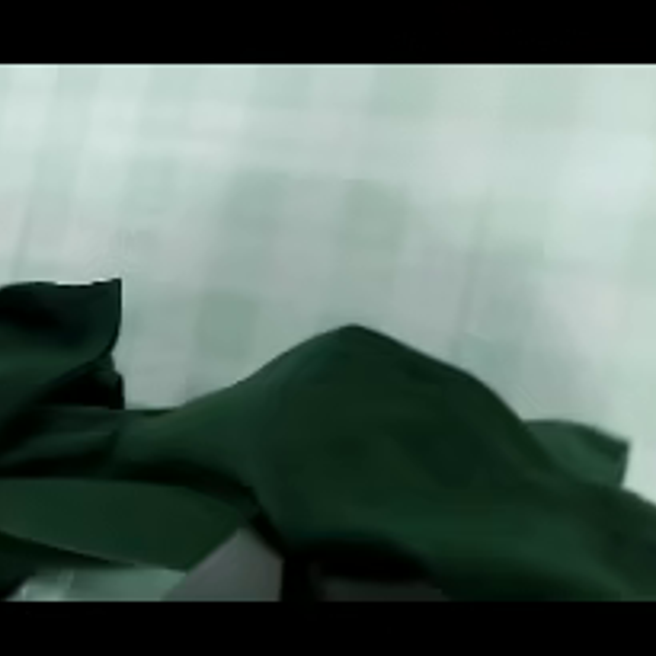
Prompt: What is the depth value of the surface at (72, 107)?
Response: 51.9 centimeters

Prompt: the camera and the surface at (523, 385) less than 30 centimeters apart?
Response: no

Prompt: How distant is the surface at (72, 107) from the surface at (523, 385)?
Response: 36.1 centimeters

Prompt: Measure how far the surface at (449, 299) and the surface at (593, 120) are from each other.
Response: 12.4 centimeters

